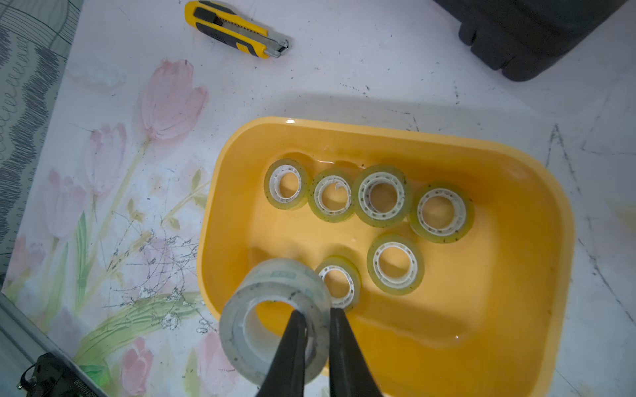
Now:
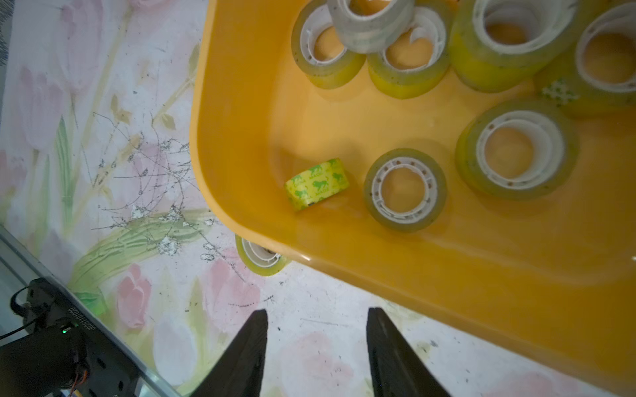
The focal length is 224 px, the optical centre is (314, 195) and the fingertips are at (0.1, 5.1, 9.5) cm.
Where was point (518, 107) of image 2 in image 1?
[393, 239]
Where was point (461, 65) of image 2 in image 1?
[360, 213]
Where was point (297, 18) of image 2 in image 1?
[267, 170]
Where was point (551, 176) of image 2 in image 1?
[413, 281]
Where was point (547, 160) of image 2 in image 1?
[411, 271]
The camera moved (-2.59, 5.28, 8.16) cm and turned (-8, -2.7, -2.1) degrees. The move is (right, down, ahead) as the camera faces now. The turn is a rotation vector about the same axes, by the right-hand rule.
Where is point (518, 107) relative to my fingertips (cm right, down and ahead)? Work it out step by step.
Match in image 1: (393, 239)
Lens distortion: small
Without the rotation = (393, 239) rotated by (8, 2.7, 2.1) degrees = (402, 211)
Parallax in x = 402 - 518 = -116 px
Pixels from centre = 402 - 314 = 88 px
Depth = (focal length × move right - pixels from centre × move ahead) / parallax = (224 × (-2.59) - 88 × 8.16) / (-116) = (-580.16 - 718.08) / (-116) = -1298.24 / (-116) = 11.2 cm
Right of the camera ≈ 10.3 cm
Down from the camera ≈ -4.1 cm
From the fingertips = (right, down, depth) - fingertips = (10.3, -4.1, 11.2) - (0.1, 5.1, 9.5) = (10.2, -9.2, 1.7) cm
Between the fingers? no
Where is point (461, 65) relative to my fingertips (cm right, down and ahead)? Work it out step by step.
Match in image 1: (360, 213)
Lens distortion: small, but non-square pixels can throw off triangulation
Depth ≈ 11.9 cm
Right of the camera ≈ 7.9 cm
Down from the camera ≈ -6.5 cm
From the fingertips = (right, down, depth) - fingertips = (7.9, -6.5, 11.9) - (0.1, 5.1, 9.5) = (7.8, -11.6, 2.4) cm
Between the fingers? no
